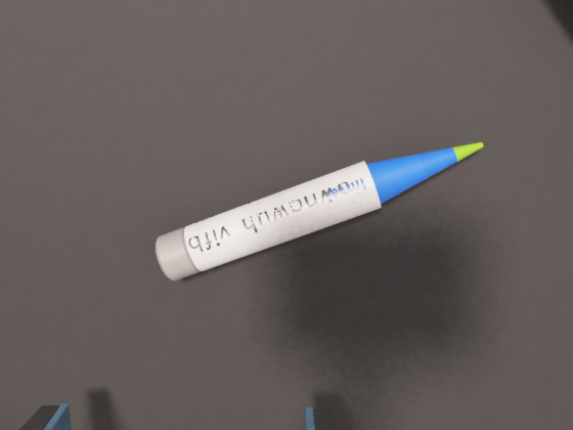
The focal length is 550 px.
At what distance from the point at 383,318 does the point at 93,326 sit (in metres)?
0.100

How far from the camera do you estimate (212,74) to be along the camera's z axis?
0.170 m

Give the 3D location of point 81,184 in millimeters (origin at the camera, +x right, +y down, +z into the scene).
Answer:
(-67, -10, 179)

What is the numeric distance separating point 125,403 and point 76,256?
2.26 inches

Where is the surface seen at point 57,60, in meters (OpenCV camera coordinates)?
(-0.071, -0.048, 0.170)

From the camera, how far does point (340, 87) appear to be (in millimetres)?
171

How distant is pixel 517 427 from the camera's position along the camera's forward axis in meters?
0.198

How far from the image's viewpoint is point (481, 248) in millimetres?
183

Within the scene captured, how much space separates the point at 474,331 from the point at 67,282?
0.140 metres

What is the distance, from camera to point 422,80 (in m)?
0.170

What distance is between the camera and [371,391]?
0.196 m

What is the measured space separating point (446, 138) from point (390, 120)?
19mm

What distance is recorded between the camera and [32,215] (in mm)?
181

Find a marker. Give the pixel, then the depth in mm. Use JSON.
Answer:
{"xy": [297, 211], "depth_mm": 165}

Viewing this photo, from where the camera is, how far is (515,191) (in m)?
0.178
